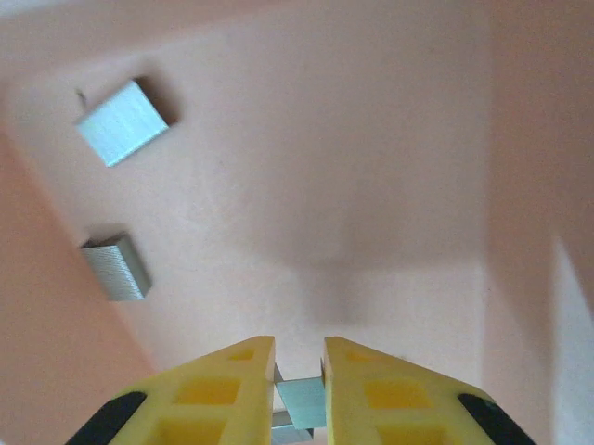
<question>How far is the spot at (91, 180) from me, looking through this camera (cm)? Answer in a sentence.</question>
<answer>Judging by eye, the spot at (91, 180) is 9.7cm from the camera.</answer>
<question>How far does the camera sit from the spot at (460, 192) (cm)? Answer in a sentence.</question>
<answer>The distance between the camera and the spot at (460, 192) comes out to 9.2cm.</answer>
<question>Would you say the spot at (419, 87) sits under 4.1cm away from the camera?</question>
<answer>no</answer>
